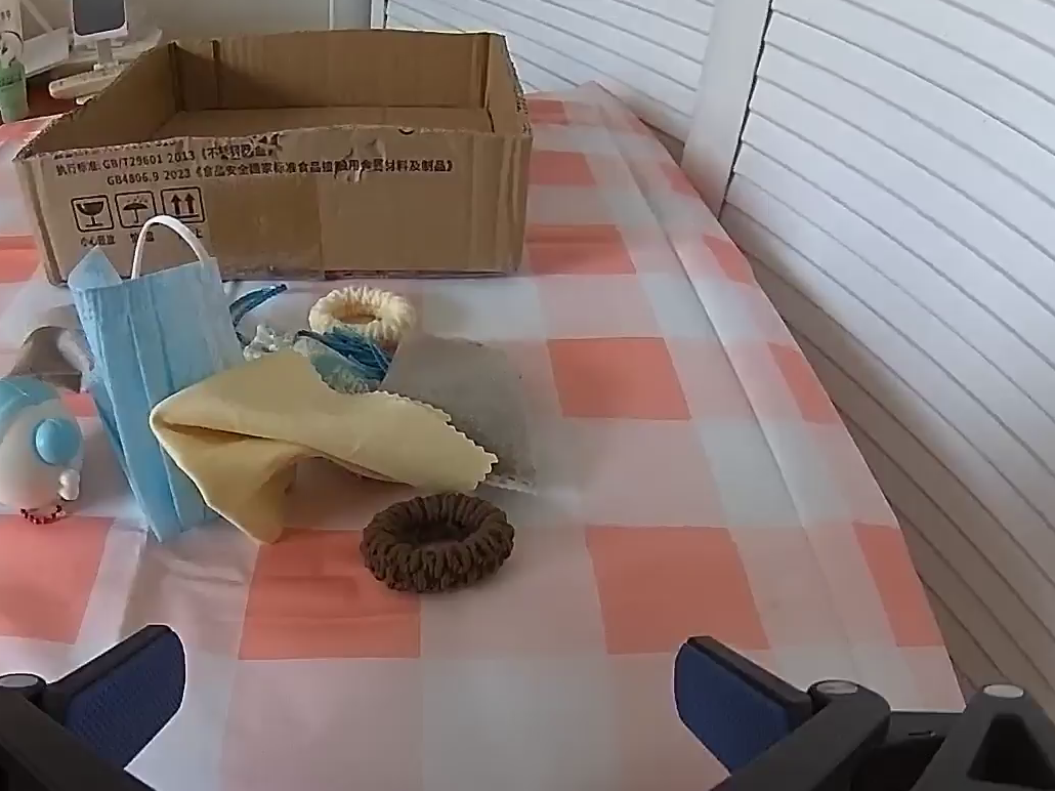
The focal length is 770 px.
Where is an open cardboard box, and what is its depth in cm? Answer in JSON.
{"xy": [295, 169], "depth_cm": 33.0}
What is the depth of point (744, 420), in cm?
30.9
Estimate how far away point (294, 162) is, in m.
0.327
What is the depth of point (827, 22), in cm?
36.7
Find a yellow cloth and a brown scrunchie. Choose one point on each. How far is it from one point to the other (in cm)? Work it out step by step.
Yellow cloth: pixel (315, 441), depth ≈ 24.0 cm
Brown scrunchie: pixel (438, 543), depth ≈ 24.8 cm
Difference in the image plane ≈ 5.1 cm
Depth difference = 24.8 - 24.0 = 0.8 cm
Distance = √(difference in the image plane² + depth difference²) = √(5.1² + 0.8²) = 5.2 cm
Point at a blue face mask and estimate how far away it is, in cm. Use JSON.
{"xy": [152, 374], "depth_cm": 22.6}
